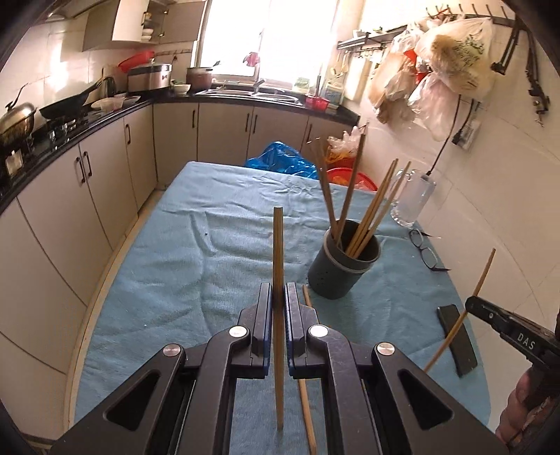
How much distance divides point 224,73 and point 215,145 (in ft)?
2.744

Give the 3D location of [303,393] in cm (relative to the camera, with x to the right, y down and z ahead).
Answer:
(3.0, 19.1, 20.5)

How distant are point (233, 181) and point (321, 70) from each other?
1.674m

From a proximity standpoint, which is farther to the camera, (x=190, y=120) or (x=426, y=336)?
(x=190, y=120)

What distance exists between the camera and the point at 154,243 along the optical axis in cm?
32.6

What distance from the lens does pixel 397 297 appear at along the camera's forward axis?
0.347 m

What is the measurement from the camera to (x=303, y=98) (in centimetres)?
150.9

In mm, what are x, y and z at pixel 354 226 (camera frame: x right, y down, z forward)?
(113, -10, 311)

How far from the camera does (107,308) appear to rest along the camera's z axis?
218 millimetres

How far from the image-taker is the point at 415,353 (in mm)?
262

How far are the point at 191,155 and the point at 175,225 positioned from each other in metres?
1.269

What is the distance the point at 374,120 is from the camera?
1.056 meters

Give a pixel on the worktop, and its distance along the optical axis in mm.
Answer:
(158,280), 279 mm

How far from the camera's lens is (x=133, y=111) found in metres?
0.905

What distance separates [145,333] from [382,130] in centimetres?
128.1

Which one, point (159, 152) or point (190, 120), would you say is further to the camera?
point (159, 152)

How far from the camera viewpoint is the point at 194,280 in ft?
0.971

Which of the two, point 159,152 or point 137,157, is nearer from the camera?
point 137,157
